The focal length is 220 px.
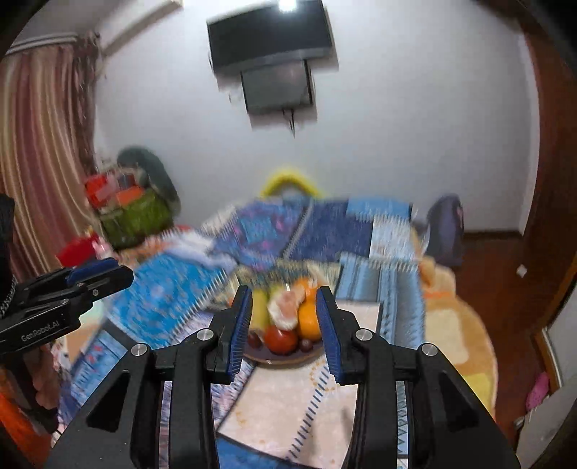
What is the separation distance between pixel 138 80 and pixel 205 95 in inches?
27.35

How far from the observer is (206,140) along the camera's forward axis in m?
1.360

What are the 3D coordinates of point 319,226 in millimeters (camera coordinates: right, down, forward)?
(106, -35, 613)

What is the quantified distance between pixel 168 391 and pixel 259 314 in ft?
0.671

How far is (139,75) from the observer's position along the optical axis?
1.129m

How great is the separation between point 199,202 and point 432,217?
1.657 meters

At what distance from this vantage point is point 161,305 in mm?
409

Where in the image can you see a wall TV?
(271, 34)

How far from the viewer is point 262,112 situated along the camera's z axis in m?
1.212

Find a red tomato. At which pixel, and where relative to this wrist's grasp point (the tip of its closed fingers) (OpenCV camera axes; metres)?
[279, 341], offset (-0.004, 0.108, 0.163)

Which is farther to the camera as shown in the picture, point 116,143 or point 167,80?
point 116,143

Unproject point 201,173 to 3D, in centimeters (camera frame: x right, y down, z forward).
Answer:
(-57.7, -47.2, 149.0)

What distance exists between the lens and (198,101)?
1223mm

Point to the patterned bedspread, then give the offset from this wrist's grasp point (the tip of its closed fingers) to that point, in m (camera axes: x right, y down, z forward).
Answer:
(173,310), offset (-0.230, 0.113, 0.286)

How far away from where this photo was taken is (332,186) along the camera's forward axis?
54.24 inches

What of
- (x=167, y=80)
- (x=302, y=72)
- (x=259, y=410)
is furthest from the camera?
(x=167, y=80)

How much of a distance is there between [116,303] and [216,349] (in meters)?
0.492

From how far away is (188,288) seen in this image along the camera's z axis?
1.519ft

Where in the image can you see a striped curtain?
[39,162]

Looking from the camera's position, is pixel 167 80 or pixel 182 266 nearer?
pixel 182 266

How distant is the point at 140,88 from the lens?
1.186 meters
